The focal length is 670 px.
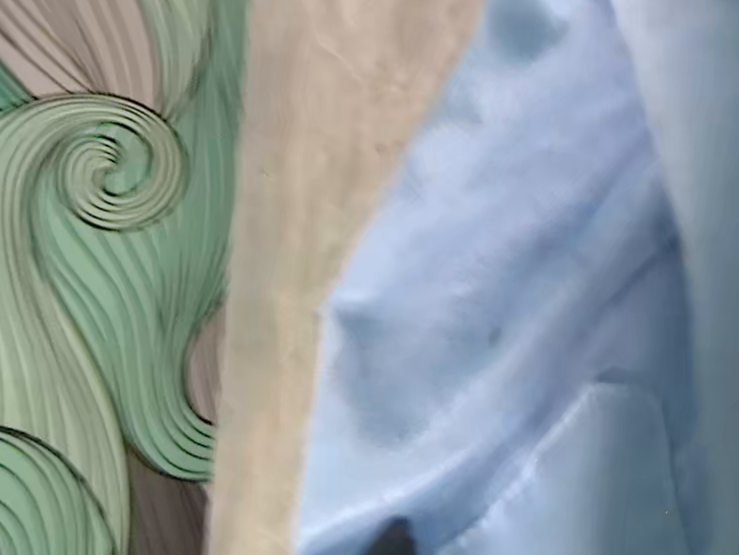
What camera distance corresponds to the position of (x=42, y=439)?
2.335 ft

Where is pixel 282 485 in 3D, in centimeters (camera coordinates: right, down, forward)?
(-5.6, 14.7, 59.8)

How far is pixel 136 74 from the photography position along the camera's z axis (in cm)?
72.2

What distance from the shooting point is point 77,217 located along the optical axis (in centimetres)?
70.9

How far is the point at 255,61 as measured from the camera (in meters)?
0.69

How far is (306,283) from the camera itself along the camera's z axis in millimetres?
577

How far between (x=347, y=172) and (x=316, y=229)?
0.06m

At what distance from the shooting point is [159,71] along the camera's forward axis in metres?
0.73

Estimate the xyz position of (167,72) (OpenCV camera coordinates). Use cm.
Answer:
(-18.7, -19.2, 73.5)

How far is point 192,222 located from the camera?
0.76m

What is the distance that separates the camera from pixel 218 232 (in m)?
0.77

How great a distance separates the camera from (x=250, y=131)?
68.8 centimetres

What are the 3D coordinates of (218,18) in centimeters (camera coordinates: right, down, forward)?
(-14.8, -25.3, 75.2)

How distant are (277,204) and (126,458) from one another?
271 mm
